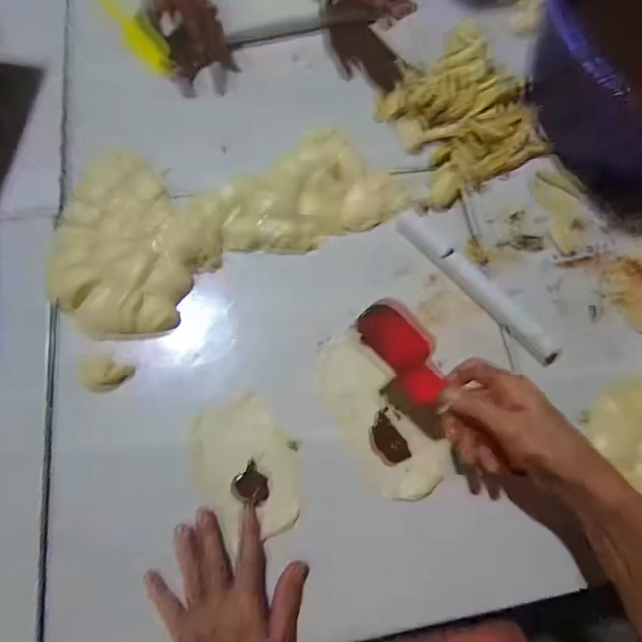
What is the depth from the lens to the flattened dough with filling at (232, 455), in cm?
40.6
